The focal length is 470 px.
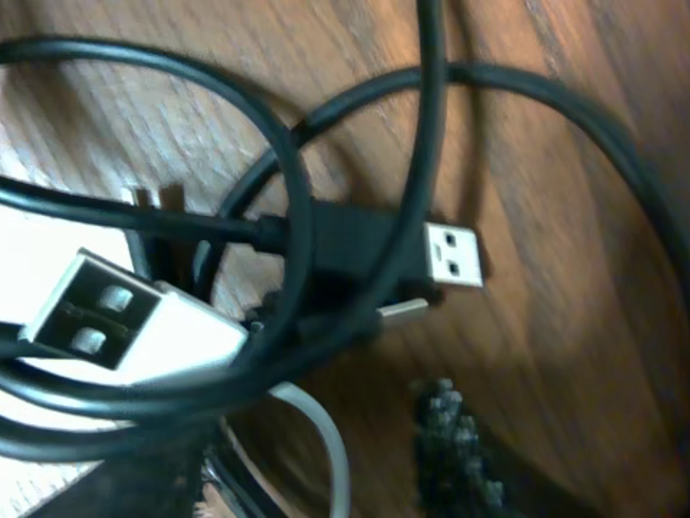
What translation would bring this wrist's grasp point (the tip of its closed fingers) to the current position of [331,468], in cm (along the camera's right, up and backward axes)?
(0.6, -1.3, -1.1)

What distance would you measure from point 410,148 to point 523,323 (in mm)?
45

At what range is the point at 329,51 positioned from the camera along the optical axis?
9.9 centimetres

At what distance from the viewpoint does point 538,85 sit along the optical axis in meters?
0.098

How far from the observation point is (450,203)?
102 millimetres

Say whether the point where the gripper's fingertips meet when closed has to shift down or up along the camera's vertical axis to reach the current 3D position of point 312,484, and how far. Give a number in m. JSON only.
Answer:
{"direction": "down", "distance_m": 0.018}

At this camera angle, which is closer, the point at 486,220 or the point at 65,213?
the point at 65,213

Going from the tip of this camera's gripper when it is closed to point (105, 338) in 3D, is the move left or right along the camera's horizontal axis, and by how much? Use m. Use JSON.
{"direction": "left", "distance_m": 0.026}

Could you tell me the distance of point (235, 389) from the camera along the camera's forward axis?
6.9cm

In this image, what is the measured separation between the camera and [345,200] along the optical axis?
0.332 feet

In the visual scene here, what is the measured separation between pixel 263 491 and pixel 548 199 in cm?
9.0

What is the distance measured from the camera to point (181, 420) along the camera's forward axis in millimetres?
69

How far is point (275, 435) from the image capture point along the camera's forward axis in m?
0.106

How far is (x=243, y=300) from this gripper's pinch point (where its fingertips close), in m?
0.030

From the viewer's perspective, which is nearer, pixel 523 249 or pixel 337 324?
pixel 337 324

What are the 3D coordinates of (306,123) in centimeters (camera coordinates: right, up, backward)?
(-0.8, 2.9, -9.9)

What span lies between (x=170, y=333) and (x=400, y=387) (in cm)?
5.6

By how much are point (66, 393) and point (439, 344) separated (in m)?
0.073

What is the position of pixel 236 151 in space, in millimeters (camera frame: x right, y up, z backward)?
(-24, 23, -100)

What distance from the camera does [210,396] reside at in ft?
0.223

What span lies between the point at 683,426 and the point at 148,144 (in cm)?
13.2

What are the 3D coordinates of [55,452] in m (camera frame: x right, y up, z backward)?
(-0.042, -0.028, -0.064)

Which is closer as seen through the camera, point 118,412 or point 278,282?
point 118,412

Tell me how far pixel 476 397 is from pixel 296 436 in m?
0.041

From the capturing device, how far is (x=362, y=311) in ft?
0.253
